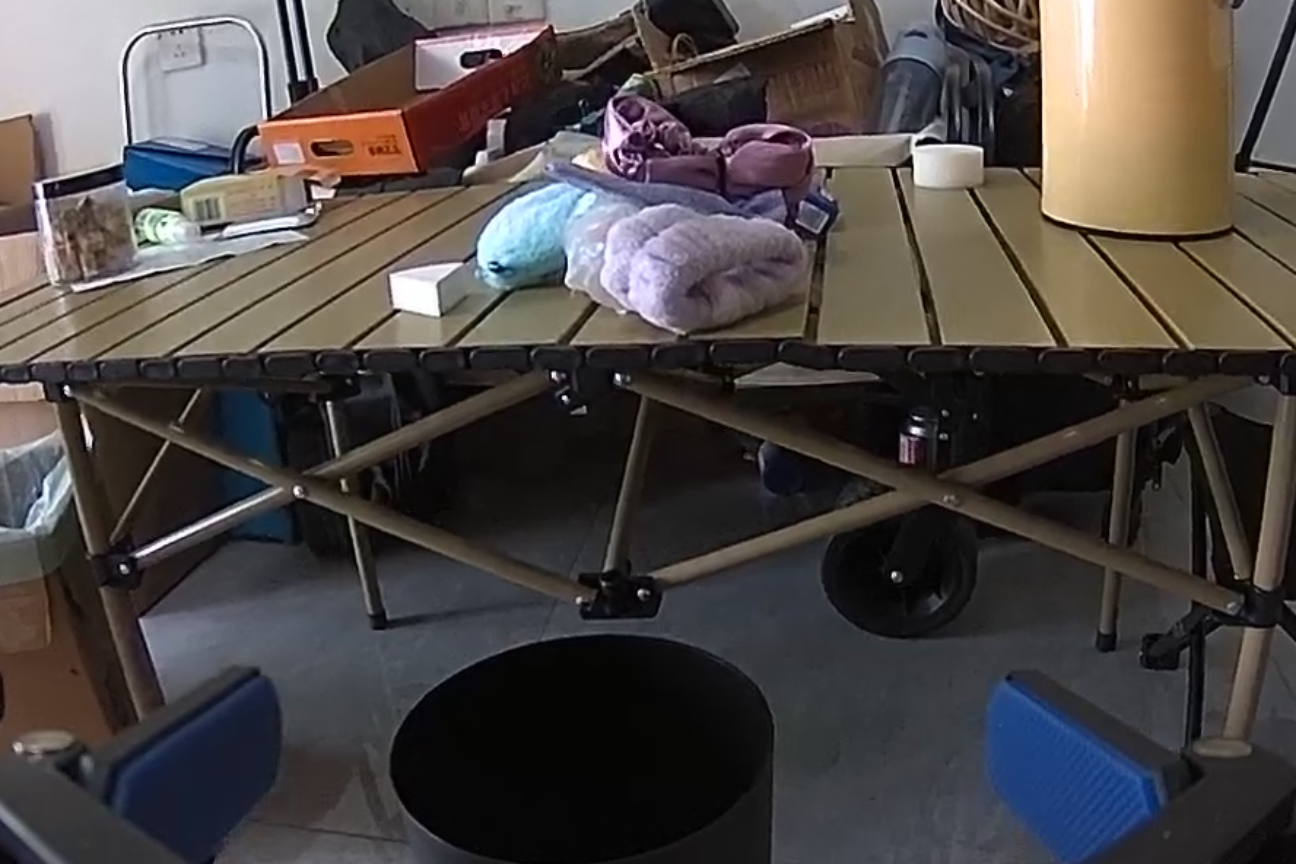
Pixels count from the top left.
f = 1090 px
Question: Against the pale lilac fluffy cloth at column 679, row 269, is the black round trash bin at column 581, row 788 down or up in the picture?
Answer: Down

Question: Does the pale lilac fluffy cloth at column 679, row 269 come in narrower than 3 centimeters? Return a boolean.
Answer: False

